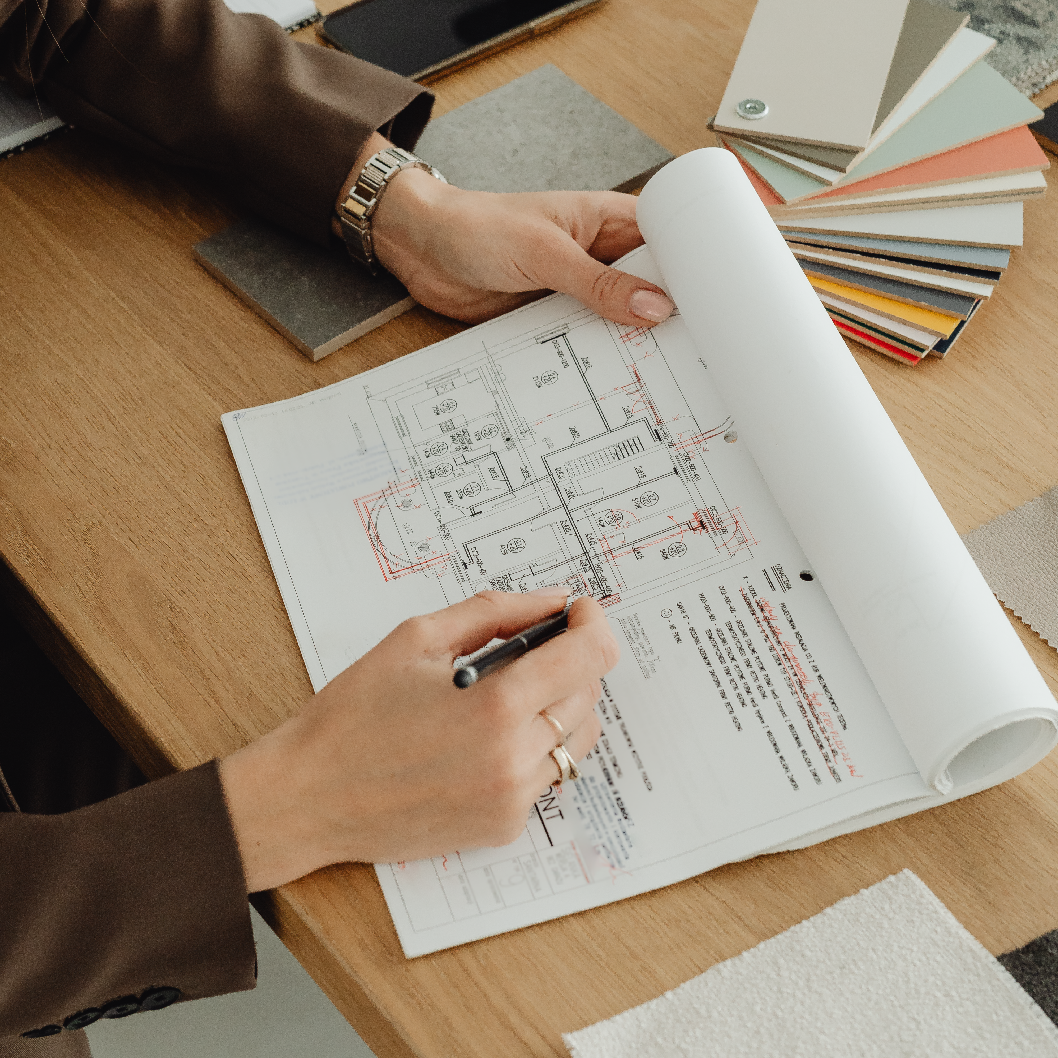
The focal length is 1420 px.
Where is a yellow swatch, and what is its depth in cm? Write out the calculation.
Position in the image: (891, 307)
Edge pixels: (808, 279), (954, 328)
Span in pixels = √((954 − 808)² + (328 − 279)²) = 154 px
True span ≈ 7.3 cm
Distance from the camera = focal length × true span / span in pixels = 1420 × 7.3 / 154 = 67.3 cm
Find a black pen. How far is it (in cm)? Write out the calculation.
Position in the image: (511, 650)
Edge pixels: (452, 681), (568, 614)
Span in pixels = √((568 − 452)² + (681 − 614)²) = 134 px
True span ≈ 5.2 cm
Distance from the camera = focal length × true span / span in pixels = 1420 × 5.2 / 134 = 55.1 cm
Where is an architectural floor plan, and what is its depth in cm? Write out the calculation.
Position in the image: (595, 525)
Edge pixels: (378, 371), (790, 832)
Span in pixels = √((790 − 378)² + (832 − 371)²) = 618 px
True span ≈ 26.6 cm
Distance from the camera = focal length × true span / span in pixels = 1420 × 26.6 / 618 = 61.1 cm
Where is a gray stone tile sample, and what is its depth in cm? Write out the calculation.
Position in the image: (469, 158)
Edge pixels: (249, 302), (613, 111)
Span in pixels = √((613 − 249)² + (302 − 111)²) = 411 px
True span ≈ 21.5 cm
Distance from the camera = focal length × true span / span in pixels = 1420 × 21.5 / 411 = 74.3 cm
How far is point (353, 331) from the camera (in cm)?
69.3
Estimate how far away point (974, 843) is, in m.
0.552
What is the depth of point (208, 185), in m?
0.761
